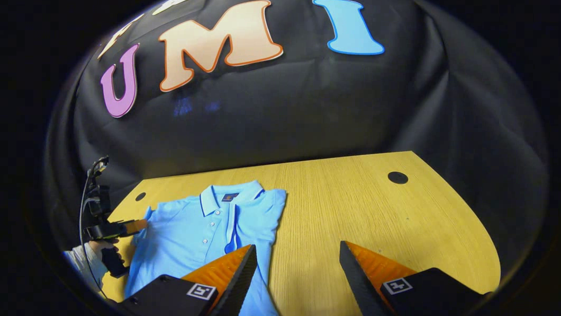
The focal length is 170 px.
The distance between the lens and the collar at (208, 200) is 39.6 centimetres.
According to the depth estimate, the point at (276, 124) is 46.0 centimetres from the camera.
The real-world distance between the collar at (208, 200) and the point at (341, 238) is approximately 32.9 centimetres.
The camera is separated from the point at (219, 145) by 49.4 centimetres.
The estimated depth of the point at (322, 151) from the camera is 50.4 centimetres.
